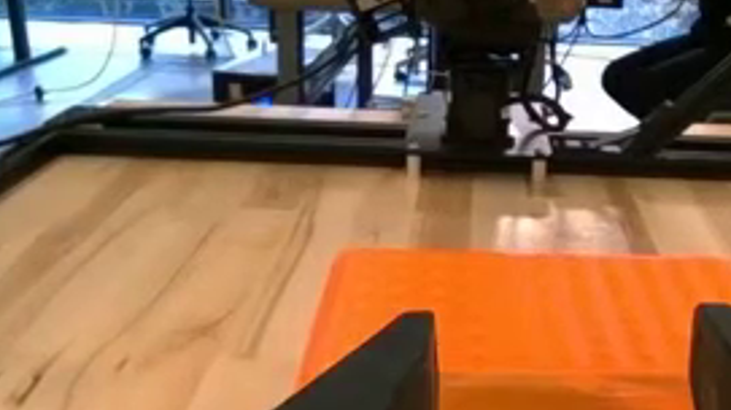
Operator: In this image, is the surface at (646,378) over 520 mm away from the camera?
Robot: no
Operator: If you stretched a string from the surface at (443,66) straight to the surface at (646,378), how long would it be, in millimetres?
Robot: The segment joining the surface at (443,66) and the surface at (646,378) has a length of 452 mm.
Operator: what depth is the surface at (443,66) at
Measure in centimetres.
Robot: The surface at (443,66) appears at a camera distance of 73.9 cm.
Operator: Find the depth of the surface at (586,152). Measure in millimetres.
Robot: The estimated depth of the surface at (586,152) from the camera is 745 mm.
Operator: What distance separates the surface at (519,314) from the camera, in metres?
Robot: The surface at (519,314) is at a depth of 0.371 m.
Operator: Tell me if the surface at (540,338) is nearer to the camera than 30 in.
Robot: yes
